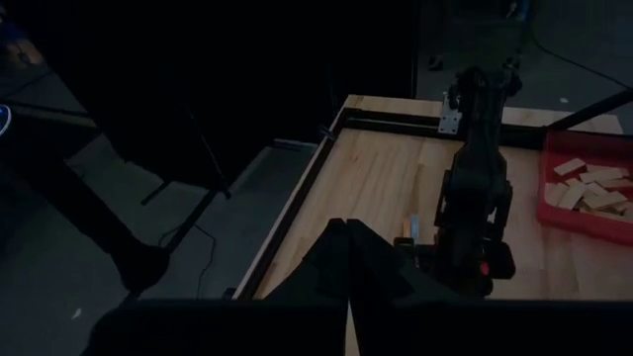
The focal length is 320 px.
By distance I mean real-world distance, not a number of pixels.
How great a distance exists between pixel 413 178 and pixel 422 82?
2.214 meters

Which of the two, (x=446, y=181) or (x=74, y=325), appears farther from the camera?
(x=74, y=325)

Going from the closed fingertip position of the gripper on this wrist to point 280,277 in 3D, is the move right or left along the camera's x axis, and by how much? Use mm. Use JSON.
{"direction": "left", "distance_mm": 91}

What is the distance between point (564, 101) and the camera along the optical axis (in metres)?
2.301

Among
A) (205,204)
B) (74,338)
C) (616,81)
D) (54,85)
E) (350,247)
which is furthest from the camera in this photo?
(54,85)

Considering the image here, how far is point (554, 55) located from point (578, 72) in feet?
1.061

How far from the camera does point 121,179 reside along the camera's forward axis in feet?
7.873

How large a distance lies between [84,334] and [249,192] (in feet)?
3.679

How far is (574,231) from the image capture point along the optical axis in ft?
2.113

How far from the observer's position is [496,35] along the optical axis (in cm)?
307.7

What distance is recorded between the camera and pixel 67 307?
1.688 m

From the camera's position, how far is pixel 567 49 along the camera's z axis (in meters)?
2.794

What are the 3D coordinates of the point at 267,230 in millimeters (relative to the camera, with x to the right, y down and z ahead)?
(-297, 288, 1860)

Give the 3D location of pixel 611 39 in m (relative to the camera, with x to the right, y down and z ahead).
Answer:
(2.591, -1.258, 2.809)

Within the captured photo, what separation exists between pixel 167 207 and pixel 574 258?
2.124 metres

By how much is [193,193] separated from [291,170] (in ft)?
2.241

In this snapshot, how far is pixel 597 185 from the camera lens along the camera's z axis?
67.7 centimetres

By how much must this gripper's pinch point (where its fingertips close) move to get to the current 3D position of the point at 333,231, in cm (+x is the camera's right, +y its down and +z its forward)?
(-0.6, -0.4, -1.5)

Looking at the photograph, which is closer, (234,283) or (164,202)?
(234,283)

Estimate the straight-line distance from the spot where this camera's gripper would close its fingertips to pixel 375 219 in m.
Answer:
0.651

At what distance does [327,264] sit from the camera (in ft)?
0.235

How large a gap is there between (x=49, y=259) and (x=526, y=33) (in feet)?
13.371

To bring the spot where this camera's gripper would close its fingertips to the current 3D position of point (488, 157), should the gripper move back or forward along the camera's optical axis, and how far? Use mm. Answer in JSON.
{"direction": "forward", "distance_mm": 291}

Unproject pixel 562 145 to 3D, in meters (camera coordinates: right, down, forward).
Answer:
(0.591, -0.086, 0.769)

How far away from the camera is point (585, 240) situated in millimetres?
631

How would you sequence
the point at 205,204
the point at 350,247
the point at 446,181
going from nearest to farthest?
the point at 350,247 → the point at 446,181 → the point at 205,204

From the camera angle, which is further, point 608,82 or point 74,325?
point 608,82
